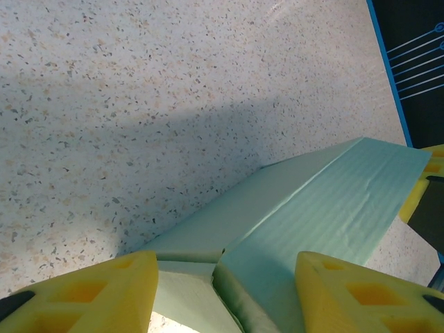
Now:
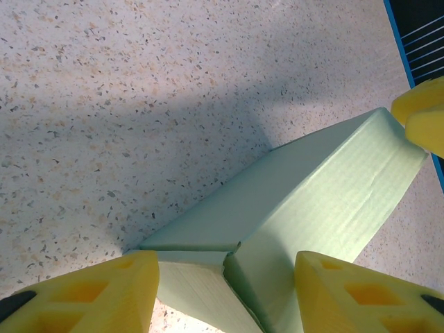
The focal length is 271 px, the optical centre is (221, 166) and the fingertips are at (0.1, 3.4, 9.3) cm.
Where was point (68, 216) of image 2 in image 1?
[76, 221]
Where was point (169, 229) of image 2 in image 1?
[168, 234]
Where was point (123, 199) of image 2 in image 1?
[127, 205]
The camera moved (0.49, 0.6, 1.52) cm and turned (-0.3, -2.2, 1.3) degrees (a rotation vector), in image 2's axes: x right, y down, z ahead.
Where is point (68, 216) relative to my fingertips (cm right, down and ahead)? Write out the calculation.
Match in image 1: (76, 221)
Lens distortion: small
With the camera's turn undone = (76, 221) rotated by (0.3, 2.2, -1.3) degrees = (90, 222)
Parallax in x = 90 - 68 = 22 px
Pixels from centre = 90 - 221 = -131 px
Depth = (focal length * move right - pixels from centre * move ahead) / parallax = (271 * 0.49 - (-131) * 1.52) / 22 = (132.79 - (-199.12)) / 22 = 331.91 / 22 = 15.1 cm
Right of the camera ~ -8.7 cm
Down from the camera ~ 2.9 cm
Offset = (right, down, depth) - fingertips = (-8.7, 2.9, 15.1) - (0.1, 3.4, 9.3) = (-8.8, -0.5, 5.8) cm
Is that point where the fingertips would close? no
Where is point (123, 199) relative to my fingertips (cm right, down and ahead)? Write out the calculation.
Match in image 1: (127, 205)
Lens distortion: small
With the camera's turn undone = (127, 205) rotated by (0.3, 2.2, -1.3) degrees = (139, 205)
Parallax in x = 139 - 123 = 16 px
Pixels from centre = 139 - 221 = -82 px
Depth = (focal length * move right - pixels from centre * move ahead) / parallax = (271 * 0.49 - (-82) * 1.52) / 16 = (132.79 - (-124.64)) / 16 = 257.43 / 16 = 16.1 cm
Right of the camera = (x - centre x) * depth / focal length = (123 - 221) * 16.1 / 271 = -5.8 cm
Down from the camera = (y - centre y) * depth / focal length = (199 - 166) * 16.1 / 271 = 2.0 cm
Offset = (right, down, depth) - fingertips = (-5.8, 2.0, 16.1) - (0.1, 3.4, 9.3) = (-5.9, -1.4, 6.8) cm
Is that point where the fingertips would close? no
